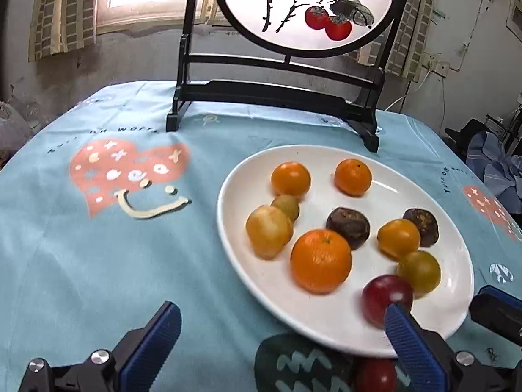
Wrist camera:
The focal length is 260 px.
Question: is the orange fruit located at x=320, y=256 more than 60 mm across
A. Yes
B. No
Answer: B. No

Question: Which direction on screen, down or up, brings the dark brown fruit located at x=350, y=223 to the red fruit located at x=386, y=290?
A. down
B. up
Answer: A. down

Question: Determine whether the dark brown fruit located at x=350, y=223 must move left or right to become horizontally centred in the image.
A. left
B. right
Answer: A. left

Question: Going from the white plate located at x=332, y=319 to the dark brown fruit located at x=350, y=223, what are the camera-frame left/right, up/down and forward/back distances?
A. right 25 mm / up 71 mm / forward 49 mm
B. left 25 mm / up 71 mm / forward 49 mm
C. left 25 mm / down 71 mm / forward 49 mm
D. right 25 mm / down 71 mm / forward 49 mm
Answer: A. right 25 mm / up 71 mm / forward 49 mm

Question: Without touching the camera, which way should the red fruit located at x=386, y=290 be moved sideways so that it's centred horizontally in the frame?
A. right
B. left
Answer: B. left

